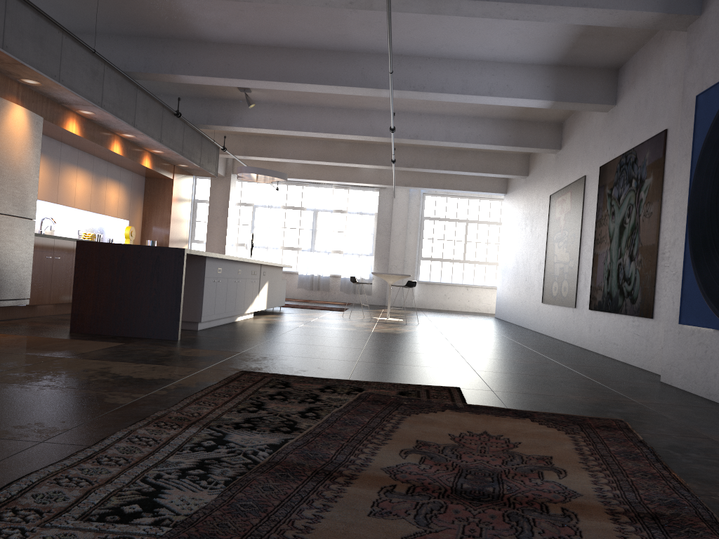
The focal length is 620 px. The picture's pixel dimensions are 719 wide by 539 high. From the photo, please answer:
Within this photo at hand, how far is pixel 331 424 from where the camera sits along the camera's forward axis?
123 inches

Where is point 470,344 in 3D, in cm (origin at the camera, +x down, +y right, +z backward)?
(84, 114, -844)

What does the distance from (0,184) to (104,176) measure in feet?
12.2

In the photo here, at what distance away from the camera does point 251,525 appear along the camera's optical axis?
1826 mm

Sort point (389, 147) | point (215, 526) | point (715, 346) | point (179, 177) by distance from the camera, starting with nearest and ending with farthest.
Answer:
point (215, 526)
point (715, 346)
point (179, 177)
point (389, 147)

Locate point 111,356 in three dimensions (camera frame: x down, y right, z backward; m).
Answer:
(0.59, -2.21, -5.01)

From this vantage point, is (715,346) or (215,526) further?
(715,346)

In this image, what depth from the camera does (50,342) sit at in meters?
5.56

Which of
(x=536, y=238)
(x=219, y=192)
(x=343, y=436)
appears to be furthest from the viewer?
(x=219, y=192)

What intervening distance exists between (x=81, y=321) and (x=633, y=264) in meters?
6.32

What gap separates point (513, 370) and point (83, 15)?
7151mm

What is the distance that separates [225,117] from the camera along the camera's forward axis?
11705 millimetres

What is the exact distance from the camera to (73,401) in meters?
3.36

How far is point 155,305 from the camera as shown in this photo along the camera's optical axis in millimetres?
6458

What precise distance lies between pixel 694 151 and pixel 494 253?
14691 mm

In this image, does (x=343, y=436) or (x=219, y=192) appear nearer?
(x=343, y=436)

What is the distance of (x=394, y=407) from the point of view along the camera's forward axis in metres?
3.72

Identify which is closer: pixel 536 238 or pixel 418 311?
pixel 536 238

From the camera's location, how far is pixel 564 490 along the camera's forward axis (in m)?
2.37

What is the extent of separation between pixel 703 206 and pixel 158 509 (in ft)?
16.9

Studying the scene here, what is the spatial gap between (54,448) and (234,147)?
1289 cm

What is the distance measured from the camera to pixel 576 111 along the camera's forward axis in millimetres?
10697

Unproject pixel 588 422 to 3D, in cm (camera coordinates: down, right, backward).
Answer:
(83, 120, -369)
